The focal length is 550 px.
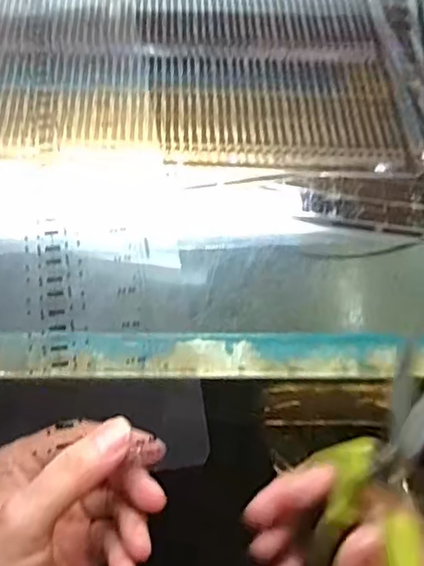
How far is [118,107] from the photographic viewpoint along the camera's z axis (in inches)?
13.41

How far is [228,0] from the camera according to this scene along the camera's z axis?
1.277 feet

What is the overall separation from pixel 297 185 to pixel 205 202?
0.057 metres

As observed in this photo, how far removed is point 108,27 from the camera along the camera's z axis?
1.191ft

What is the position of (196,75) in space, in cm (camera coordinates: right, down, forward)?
(-0.9, -14.1, 35.7)

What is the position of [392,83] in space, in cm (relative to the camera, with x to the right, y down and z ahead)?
(12.2, -13.6, 37.3)

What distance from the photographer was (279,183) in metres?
0.337

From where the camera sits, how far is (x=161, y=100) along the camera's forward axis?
34.7cm

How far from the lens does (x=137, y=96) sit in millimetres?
345

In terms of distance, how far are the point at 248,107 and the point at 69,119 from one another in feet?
0.389

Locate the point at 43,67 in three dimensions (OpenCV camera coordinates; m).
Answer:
(-0.114, -0.146, 0.343)

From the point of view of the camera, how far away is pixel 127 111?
340 mm

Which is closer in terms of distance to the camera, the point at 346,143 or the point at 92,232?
the point at 92,232

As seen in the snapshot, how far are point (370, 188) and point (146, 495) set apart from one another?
0.210 metres

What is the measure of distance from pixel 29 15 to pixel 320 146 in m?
0.228

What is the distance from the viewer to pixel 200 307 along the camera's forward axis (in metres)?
0.305

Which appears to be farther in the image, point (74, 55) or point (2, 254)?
point (74, 55)

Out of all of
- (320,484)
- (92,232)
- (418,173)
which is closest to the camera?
(320,484)

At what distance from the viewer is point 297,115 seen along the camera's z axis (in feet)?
1.170

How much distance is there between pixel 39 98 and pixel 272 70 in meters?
0.162

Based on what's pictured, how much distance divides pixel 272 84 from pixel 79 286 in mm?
189

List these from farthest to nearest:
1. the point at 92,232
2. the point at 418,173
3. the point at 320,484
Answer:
the point at 418,173, the point at 92,232, the point at 320,484

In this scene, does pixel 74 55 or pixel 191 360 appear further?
pixel 74 55
